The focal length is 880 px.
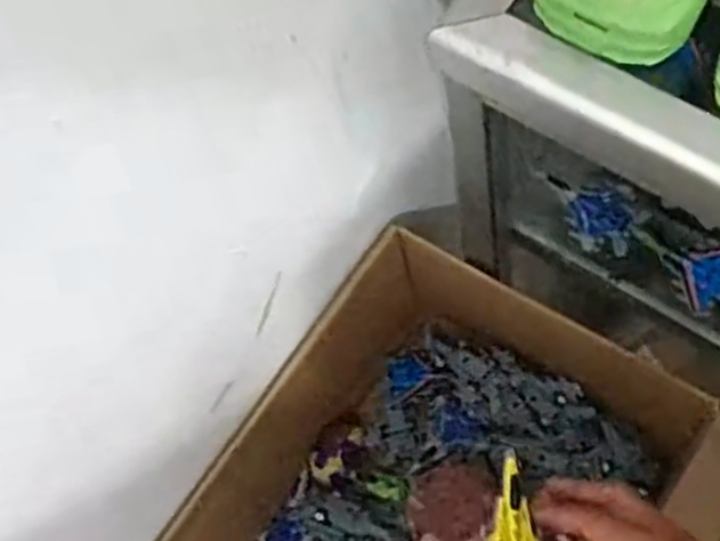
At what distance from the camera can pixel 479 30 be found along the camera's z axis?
0.432 m

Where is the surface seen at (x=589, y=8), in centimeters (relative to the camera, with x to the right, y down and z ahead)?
(10.4, -11.8, 39.2)

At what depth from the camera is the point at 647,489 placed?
697 mm

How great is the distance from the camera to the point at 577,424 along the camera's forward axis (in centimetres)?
71.8

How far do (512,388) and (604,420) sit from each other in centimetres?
8.1

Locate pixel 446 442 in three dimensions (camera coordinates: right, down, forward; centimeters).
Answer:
(7.4, 14.6, 73.7)

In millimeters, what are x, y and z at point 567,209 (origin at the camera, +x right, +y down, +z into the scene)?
(154, -45, 637)

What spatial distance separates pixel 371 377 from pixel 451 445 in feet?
0.372

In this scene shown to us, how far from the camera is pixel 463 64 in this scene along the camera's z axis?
43.4 cm

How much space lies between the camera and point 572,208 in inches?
25.02

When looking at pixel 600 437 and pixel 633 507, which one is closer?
pixel 633 507

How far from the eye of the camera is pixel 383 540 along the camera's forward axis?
0.712 m

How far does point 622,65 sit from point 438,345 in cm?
39.4

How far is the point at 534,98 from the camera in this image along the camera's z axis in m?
0.420

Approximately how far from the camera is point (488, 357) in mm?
733

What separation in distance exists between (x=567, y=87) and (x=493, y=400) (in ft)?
1.201

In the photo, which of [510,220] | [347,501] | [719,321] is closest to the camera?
[719,321]

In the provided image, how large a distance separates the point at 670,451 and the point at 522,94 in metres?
0.396

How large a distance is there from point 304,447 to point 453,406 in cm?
13.9

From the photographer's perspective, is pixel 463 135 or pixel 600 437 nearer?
pixel 463 135

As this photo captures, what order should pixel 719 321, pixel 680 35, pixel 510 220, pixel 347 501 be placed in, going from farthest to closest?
pixel 347 501
pixel 510 220
pixel 719 321
pixel 680 35

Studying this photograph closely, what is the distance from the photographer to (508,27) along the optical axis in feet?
1.399
